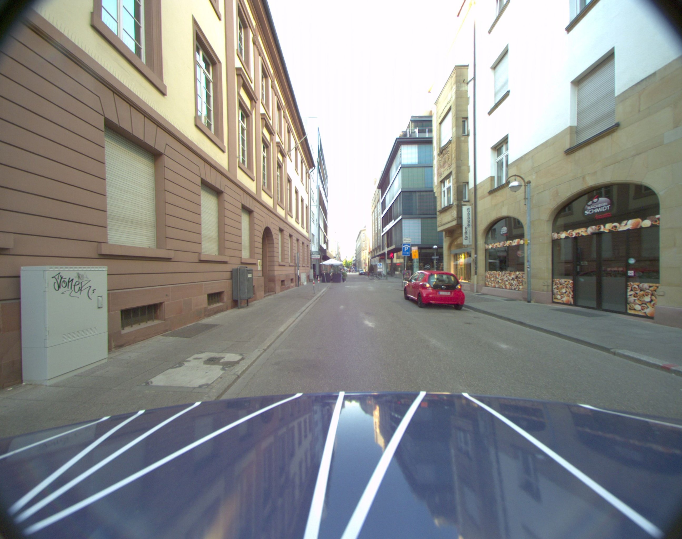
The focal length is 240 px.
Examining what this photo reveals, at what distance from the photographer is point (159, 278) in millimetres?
5279

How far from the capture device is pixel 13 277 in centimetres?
298

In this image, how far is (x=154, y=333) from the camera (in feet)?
16.7

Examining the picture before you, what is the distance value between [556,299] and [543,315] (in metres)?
1.35

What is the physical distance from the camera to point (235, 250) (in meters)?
8.94

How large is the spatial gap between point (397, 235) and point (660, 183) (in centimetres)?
2680

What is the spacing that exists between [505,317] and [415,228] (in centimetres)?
2265

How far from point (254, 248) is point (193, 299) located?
484 centimetres

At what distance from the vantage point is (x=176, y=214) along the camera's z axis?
5.86m

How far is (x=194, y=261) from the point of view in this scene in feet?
21.2

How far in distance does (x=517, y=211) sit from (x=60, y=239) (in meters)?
13.3

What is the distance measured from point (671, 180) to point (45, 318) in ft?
37.4

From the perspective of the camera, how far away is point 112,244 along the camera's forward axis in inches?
176

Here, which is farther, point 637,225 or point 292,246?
point 292,246

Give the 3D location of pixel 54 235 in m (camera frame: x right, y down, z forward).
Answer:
(-4.09, -0.52, 3.41)

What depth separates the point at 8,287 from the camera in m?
2.93

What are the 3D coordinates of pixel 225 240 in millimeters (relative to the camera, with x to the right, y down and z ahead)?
(-3981, -1057, 8125)

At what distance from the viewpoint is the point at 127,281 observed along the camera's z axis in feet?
14.9

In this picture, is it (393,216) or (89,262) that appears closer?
(89,262)

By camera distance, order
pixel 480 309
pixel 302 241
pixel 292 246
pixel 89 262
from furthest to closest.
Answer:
pixel 302 241, pixel 292 246, pixel 480 309, pixel 89 262

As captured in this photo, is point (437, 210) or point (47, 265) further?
point (437, 210)

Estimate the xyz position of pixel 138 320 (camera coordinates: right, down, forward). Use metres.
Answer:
(-4.19, 1.00, 4.91)

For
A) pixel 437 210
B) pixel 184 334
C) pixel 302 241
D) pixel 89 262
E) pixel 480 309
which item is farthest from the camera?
pixel 302 241
